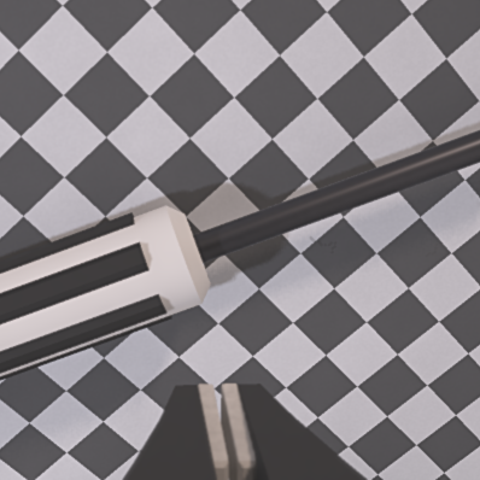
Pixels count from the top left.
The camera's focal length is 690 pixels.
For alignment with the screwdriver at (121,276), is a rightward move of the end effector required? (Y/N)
N
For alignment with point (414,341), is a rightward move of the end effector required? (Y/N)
Y
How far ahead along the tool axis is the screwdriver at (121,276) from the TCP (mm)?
45 mm
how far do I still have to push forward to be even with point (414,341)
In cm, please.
7.1 cm
